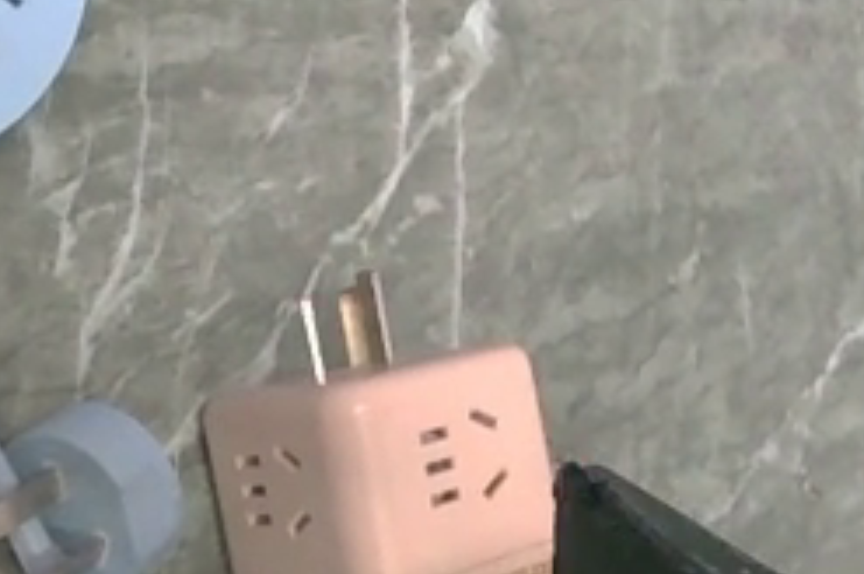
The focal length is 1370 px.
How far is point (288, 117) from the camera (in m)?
0.337
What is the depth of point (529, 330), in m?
0.377
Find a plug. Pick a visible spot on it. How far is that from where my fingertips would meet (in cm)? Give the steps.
Where the fingertips would meet: at (185, 487), depth ~ 14.9 cm
Plug: at (379, 491), depth ~ 27.1 cm
Ahead = object depth - fingertip depth = 27.1 - 14.9 = 12.2 cm
Right of the fingertips ~ 3.3 cm
Down from the fingertips ~ 1.5 cm
Distance = sqrt(ahead**2 + right**2 + down**2) = sqrt(12.2**2 + 3.3**2 + 1.5**2) = 12.7 cm
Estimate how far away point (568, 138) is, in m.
0.393
